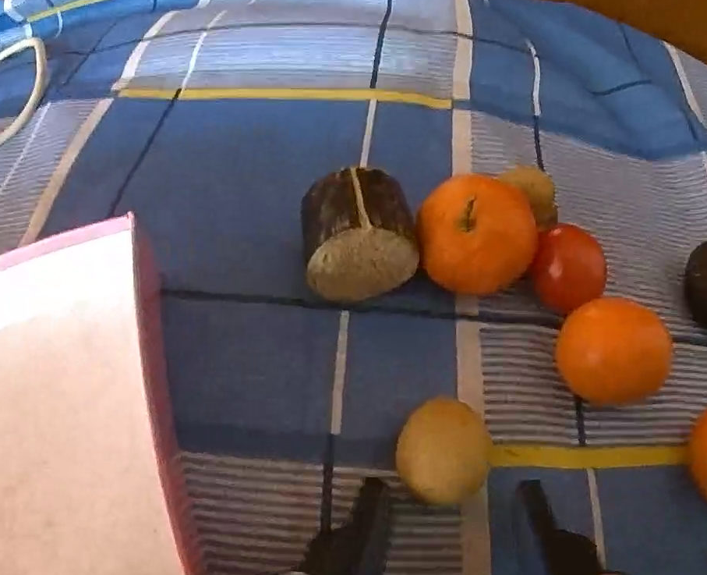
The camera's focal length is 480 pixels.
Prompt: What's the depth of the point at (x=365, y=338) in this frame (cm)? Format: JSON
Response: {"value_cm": 14.6}

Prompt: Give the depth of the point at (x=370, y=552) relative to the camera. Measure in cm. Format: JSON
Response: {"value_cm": 8.0}

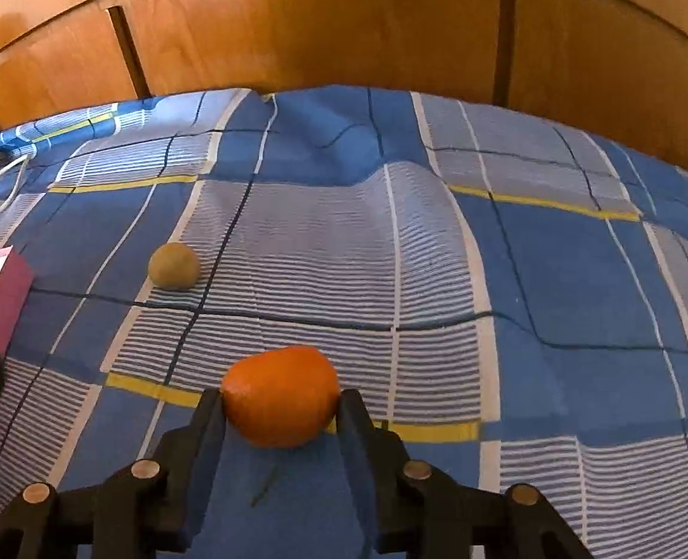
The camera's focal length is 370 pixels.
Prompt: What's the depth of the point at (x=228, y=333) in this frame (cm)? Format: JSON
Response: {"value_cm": 16.1}

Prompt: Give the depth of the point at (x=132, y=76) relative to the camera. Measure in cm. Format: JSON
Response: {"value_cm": 32.0}

